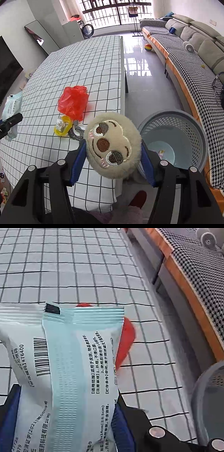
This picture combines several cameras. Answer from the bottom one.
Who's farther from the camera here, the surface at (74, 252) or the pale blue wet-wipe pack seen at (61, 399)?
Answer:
The surface at (74, 252).
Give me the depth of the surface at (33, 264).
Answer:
46.4 cm.
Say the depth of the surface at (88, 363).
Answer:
10.7 cm.
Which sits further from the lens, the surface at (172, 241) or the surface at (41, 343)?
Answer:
The surface at (172, 241).
